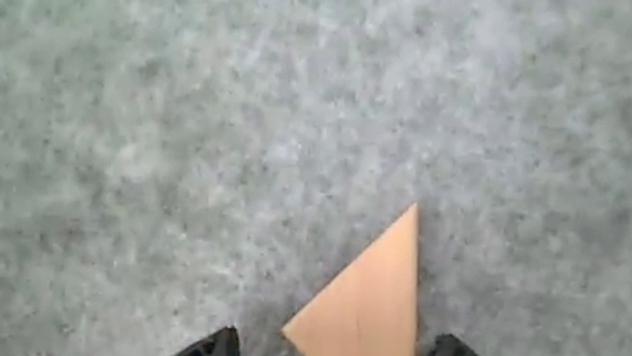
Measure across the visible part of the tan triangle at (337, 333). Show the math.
Real span ≈ 2.6 cm
Edges: (283, 333), (415, 335)
Span in pixels = √((415 − 283)² + (335 − 333)²) = 132 px
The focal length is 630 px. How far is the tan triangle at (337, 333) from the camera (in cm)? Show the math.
Distance from the camera = focal length × real span / span in pixels = 630 × 2.6 / 132 = 12.4 cm
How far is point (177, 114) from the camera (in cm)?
13.0
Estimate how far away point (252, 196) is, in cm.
12.9
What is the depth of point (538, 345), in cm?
12.5
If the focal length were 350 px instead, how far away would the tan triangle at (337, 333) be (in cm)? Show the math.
Distance from the camera = focal length × real span / span in pixels = 350 × 2.6 / 132 = 6.9 cm
